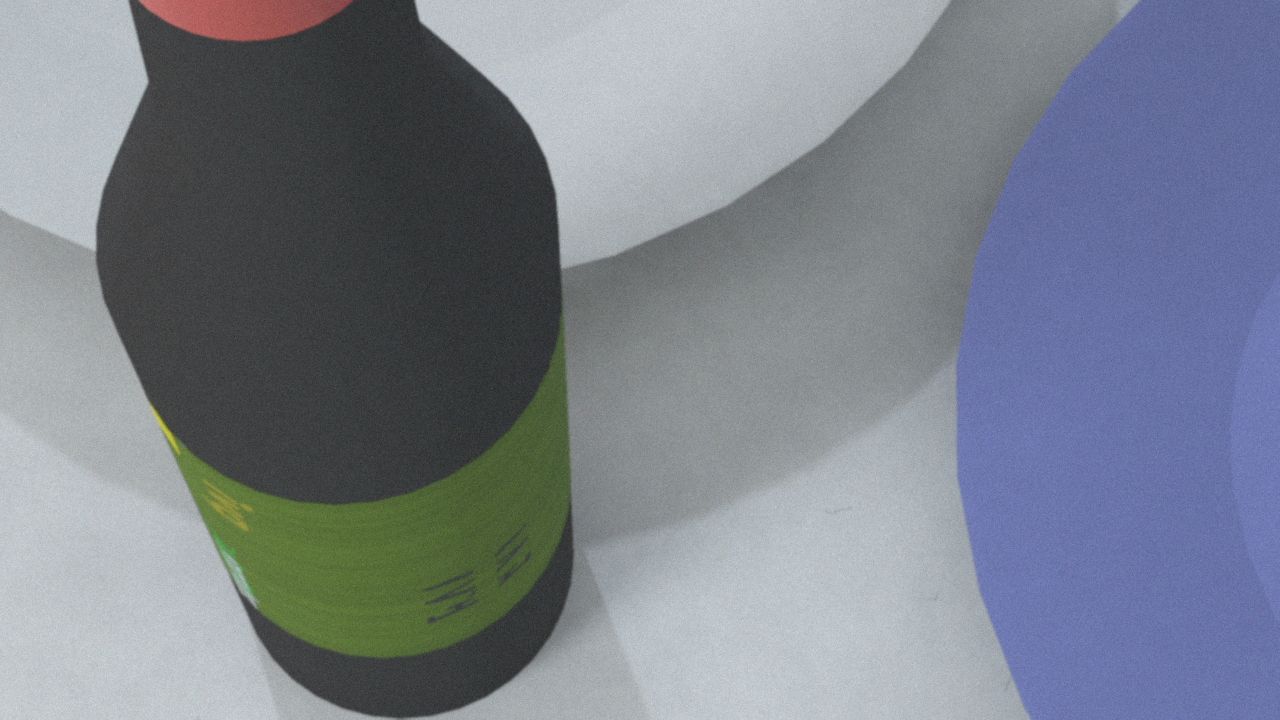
camera range to the spot at pixel <389, 433>: 32.3 centimetres
the spot at pixel <811, 536> depth: 46.3 centimetres
nearest pick (the spot at pixel <215, 416>, the spot at pixel <444, 562>): the spot at pixel <215, 416>
which farther the spot at pixel <554, 576> or the spot at pixel <471, 450>: the spot at pixel <554, 576>
